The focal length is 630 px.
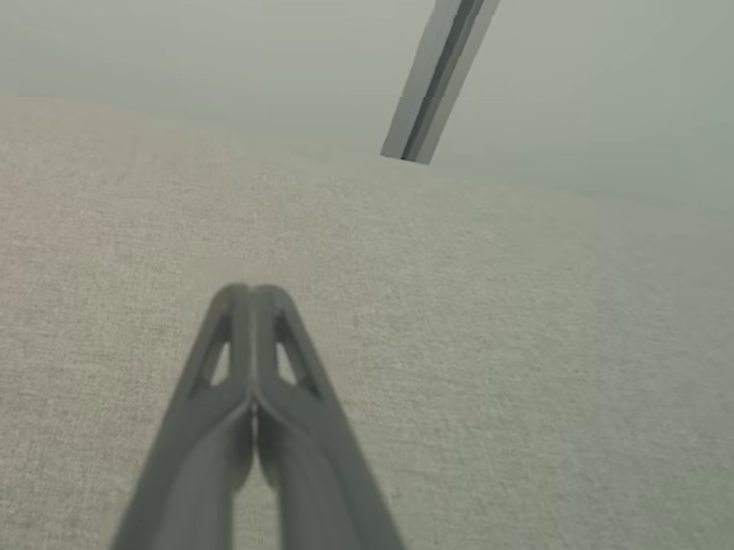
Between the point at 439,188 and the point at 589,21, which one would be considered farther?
the point at 589,21

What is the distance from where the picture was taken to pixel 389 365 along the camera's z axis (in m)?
0.268

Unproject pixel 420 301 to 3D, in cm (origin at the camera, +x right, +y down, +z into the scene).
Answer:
(2.4, 1.2, 31.1)

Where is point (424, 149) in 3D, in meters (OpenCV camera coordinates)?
(0.070, -0.157, 0.803)

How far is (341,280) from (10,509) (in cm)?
17.3

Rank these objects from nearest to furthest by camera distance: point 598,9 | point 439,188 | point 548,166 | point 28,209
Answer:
point 28,209 → point 439,188 → point 598,9 → point 548,166

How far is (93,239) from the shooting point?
0.898 feet

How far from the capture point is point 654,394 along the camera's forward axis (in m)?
0.313

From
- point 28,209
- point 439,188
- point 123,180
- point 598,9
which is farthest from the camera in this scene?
point 598,9

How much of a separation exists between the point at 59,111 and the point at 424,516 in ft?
1.077

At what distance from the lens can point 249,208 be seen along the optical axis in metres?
0.337

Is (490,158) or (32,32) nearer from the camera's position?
(32,32)

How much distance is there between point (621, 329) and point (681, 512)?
10.7 cm

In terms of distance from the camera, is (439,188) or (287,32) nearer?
(439,188)

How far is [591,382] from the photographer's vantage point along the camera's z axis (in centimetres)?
30.5

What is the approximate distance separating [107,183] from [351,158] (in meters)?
0.180

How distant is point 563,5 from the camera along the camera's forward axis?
72.0cm

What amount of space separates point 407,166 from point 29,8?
1.487ft

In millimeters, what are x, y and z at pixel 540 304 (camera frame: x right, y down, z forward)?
(87, 14, 346)

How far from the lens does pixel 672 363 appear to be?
0.340 m

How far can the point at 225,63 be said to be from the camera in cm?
67.4

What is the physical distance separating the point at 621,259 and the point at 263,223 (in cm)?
23.7

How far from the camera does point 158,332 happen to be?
24.1 cm
